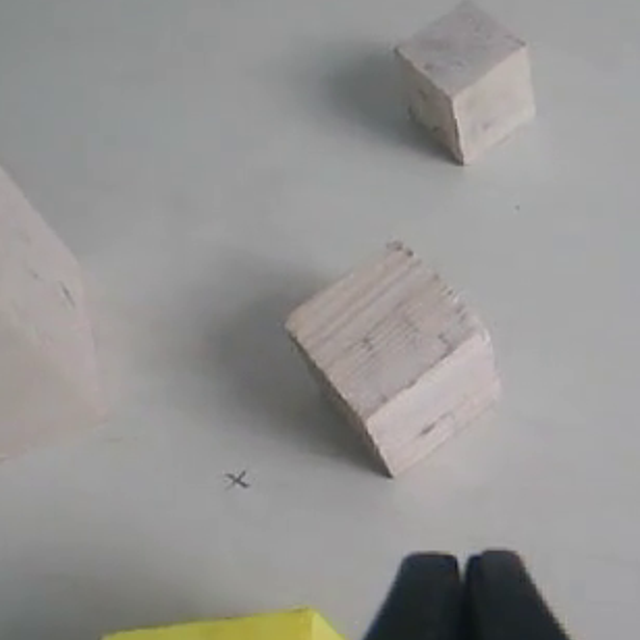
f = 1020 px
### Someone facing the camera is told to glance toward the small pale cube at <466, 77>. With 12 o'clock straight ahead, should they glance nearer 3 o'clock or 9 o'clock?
9 o'clock.

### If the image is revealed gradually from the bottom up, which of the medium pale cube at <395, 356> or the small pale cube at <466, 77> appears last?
The small pale cube.

